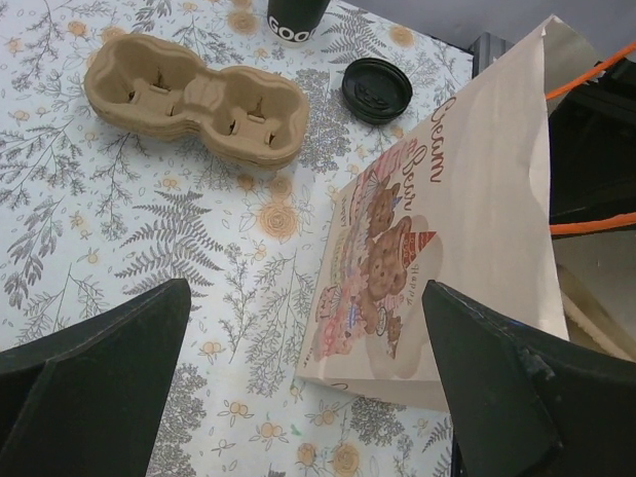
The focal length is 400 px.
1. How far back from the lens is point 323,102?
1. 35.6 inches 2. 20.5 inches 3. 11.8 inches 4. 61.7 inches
2
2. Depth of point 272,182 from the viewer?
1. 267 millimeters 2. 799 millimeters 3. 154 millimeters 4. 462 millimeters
4
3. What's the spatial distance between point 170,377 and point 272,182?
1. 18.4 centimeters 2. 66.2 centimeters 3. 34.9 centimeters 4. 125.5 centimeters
3
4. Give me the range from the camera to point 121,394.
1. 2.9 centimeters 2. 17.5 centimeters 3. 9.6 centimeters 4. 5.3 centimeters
3
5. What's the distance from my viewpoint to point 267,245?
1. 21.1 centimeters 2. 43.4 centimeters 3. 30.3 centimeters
2
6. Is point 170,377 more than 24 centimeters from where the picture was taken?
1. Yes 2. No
2
